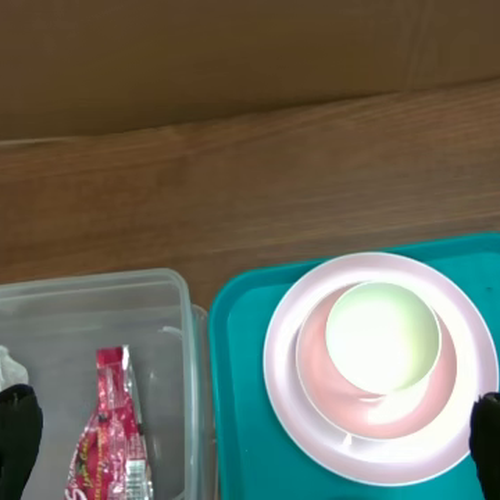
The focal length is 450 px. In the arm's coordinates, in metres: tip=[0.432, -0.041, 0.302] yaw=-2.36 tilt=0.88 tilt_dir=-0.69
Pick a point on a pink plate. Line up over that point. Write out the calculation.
Pink plate: at (403, 460)
Where the gripper would land: (297, 440)
Gap right in the picture ≈ 0.081 m
Gap up in the picture ≈ -0.014 m
Picture right, in the arm's axes = (cos(yaw), sin(yaw)) = (cos(-2.36), sin(-2.36)) = (-0.710, -0.704)
Picture up, in the arm's axes = (-sin(yaw), cos(yaw)) = (0.704, -0.710)
Move = gap right * picture right + gap up * picture up = 0.081 * (-0.710, -0.704) + (-0.014) * (0.704, -0.710) = (-0.067, -0.047) m
Target = tip + move = (0.432, -0.041) + (-0.067, -0.047) = (0.365, -0.088) m
Distance to move = sqrt((-0.067)^2 + (-0.047)^2) = 0.082 m
Already lined up (within 0.02 m)? 0.082 >= 0.02, so no
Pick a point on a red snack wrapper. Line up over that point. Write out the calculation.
Red snack wrapper: at (110, 477)
Where the gripper would land: (297, 440)
Gap right in the picture ≈ -0.148 m
Gap up in the picture ≈ -0.029 m
Picture right, in the arm's axes = (cos(yaw), sin(yaw)) = (cos(-2.36), sin(-2.36)) = (-0.710, -0.704)
Picture up, in the arm's axes = (-sin(yaw), cos(yaw)) = (0.704, -0.710)
Move = gap right * picture right + gap up * picture up = -0.148 * (-0.710, -0.704) + (-0.029) * (0.704, -0.710) = (0.085, 0.125) m
Target = tip + move = (0.432, -0.041) + (0.085, 0.125) = (0.517, 0.084) m
Distance to move = sqrt(0.085^2 + 0.125^2) = 0.151 m
Already lined up (within 0.02 m)? 0.151 >= 0.02, so no
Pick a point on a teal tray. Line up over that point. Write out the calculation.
Teal tray: at (496, 265)
Where the gripper would land: (297, 440)
Gap right in the picture ≈ 0.181 m
Gap up in the picture ≈ 0.146 m
Picture right, in the arm's axes = (cos(yaw), sin(yaw)) = (cos(-2.36), sin(-2.36)) = (-0.710, -0.704)
Picture up, in the arm's axes = (-sin(yaw), cos(yaw)) = (0.704, -0.710)
Move = gap right * picture right + gap up * picture up = 0.181 * (-0.710, -0.704) + 0.146 * (0.704, -0.710) = (-0.026, -0.231) m
Target = tip + move = (0.432, -0.041) + (-0.026, -0.231) = (0.406, -0.272) m
Distance to move = sqrt((-0.026)^2 + (-0.231)^2) = 0.232 m
Already lined up (within 0.02 m)? 0.232 >= 0.02, so no
